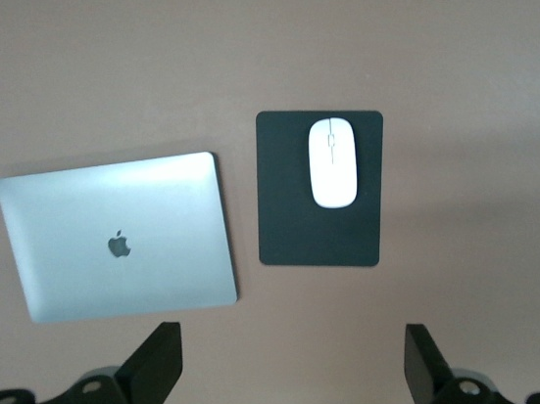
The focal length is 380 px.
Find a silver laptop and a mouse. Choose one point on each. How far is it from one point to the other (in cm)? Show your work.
Silver laptop: pixel (122, 239), depth ≈ 51.7 cm
Mouse: pixel (331, 137), depth ≈ 47.5 cm
Offset across the image ≈ 31.3 cm
Depth offset = 51.7 − 47.5 = 4.2 cm
Distance = √(offset across the image² + depth offset²) = √(31.3² + 4.2²) = 31.6 cm
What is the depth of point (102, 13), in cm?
48.0
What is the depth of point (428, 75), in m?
0.48
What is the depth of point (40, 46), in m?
0.49
